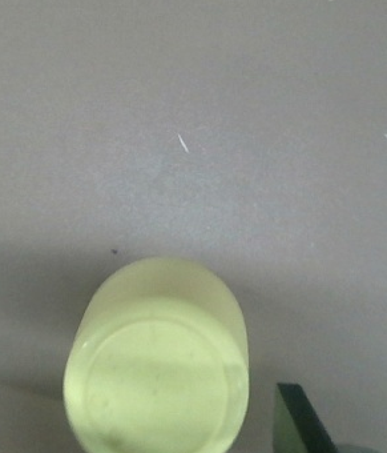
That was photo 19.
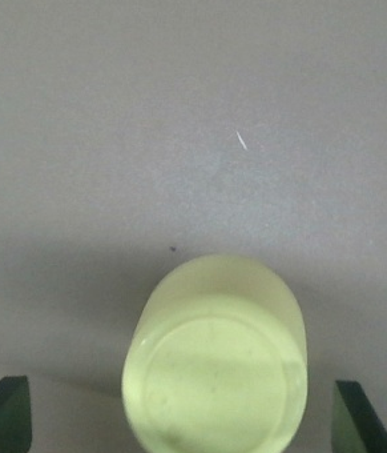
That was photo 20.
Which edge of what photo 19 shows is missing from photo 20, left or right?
right

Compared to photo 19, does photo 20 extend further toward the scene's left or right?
left

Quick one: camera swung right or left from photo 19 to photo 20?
left

